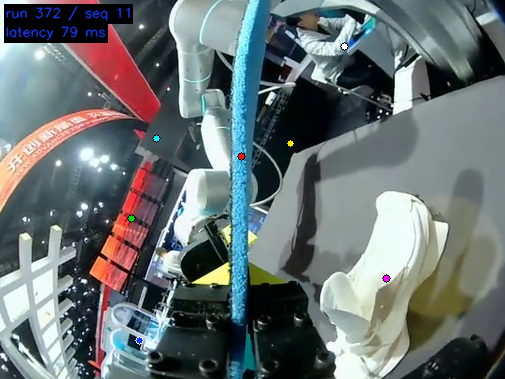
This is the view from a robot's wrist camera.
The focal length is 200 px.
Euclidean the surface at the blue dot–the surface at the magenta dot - 5.67 metres
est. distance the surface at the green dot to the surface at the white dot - 6.32 metres
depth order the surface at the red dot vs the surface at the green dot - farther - the surface at the green dot
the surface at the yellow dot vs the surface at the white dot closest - the surface at the white dot
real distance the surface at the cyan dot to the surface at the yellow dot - 1.68 metres
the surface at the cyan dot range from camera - 2.18 metres
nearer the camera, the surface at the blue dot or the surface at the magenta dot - the surface at the magenta dot
